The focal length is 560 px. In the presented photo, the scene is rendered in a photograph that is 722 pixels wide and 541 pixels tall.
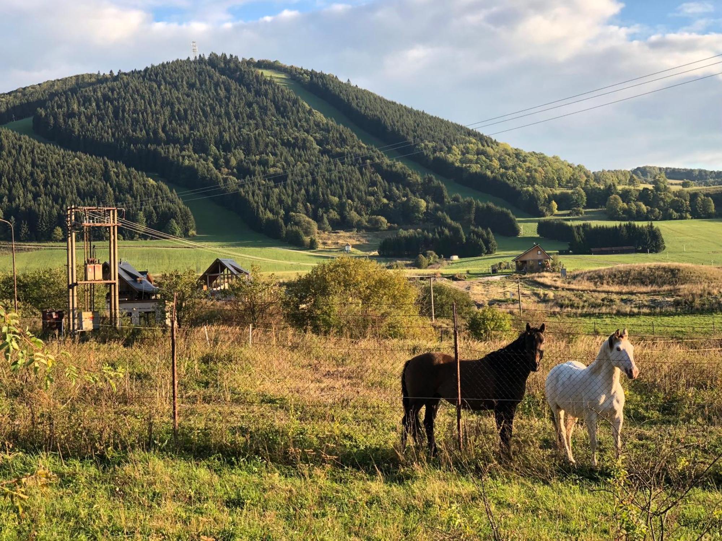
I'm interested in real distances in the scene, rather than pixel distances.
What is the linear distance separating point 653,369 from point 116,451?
418 inches

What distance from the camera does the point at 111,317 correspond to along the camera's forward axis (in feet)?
87.0

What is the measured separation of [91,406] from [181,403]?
168 cm

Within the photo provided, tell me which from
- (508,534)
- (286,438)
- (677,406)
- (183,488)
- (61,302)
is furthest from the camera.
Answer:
(61,302)

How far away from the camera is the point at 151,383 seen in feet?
42.2

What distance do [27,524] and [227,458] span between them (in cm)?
262

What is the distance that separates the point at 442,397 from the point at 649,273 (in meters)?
60.9

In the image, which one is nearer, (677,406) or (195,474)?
(195,474)

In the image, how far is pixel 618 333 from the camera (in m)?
7.89

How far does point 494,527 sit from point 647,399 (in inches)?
331

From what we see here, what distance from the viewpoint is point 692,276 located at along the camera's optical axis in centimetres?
5784

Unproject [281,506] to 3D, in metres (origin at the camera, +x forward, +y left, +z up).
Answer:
(6.43, 0.91, -2.70)

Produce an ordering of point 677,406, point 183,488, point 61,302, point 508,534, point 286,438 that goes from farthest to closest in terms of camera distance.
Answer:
point 61,302 > point 677,406 > point 286,438 > point 183,488 > point 508,534

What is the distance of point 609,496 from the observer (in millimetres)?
6402

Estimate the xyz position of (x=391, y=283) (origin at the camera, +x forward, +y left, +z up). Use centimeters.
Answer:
(3238, -174, -74)

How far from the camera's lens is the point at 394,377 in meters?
13.7

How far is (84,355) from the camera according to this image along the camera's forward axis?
49.1 feet

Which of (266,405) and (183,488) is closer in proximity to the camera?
(183,488)

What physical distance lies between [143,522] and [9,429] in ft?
13.2

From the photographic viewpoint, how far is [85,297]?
105ft

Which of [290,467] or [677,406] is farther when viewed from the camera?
[677,406]

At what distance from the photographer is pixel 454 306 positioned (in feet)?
27.3

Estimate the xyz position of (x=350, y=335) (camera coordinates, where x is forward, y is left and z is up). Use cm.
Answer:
(2422, 46, -281)
